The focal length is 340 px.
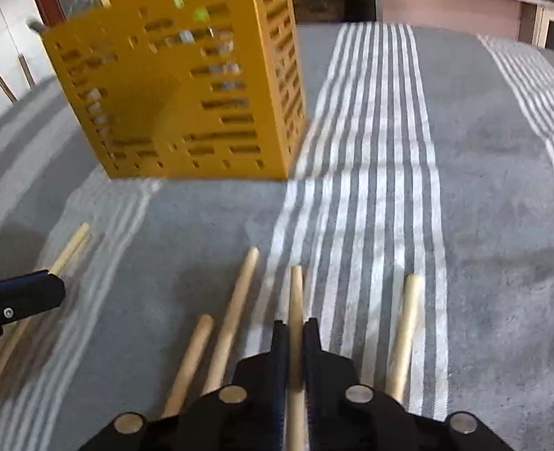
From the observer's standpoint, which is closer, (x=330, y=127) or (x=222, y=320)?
(x=222, y=320)

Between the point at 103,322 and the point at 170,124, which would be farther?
the point at 170,124

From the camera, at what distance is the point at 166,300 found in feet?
0.540

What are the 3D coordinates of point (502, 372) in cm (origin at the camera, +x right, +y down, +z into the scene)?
(9.3, 6.0, 10.8)

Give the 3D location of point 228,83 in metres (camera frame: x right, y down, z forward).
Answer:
(-0.026, -0.075, 0.168)

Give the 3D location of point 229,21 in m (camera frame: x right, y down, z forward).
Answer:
(-0.024, -0.098, 0.141)

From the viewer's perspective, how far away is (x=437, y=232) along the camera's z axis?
16.0 cm

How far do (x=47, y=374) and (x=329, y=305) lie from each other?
0.159 meters

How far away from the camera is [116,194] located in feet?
0.760

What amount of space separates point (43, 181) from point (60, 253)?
0.121m

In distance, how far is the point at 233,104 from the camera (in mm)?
178

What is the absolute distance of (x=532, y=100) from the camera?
0.752 feet

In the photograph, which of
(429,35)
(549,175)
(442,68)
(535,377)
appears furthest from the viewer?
(429,35)

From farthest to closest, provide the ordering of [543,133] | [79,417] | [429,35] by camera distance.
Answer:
[429,35], [543,133], [79,417]

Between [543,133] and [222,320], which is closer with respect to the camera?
[222,320]

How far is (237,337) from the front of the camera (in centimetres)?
14.5

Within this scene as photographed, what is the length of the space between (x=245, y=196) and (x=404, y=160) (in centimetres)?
10.1

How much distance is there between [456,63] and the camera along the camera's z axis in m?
0.283

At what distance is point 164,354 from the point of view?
14.5cm

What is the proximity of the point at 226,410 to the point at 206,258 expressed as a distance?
0.380ft

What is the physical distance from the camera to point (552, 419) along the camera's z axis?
87 millimetres

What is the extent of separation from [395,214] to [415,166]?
0.042 meters

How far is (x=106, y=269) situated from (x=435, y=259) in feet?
0.603
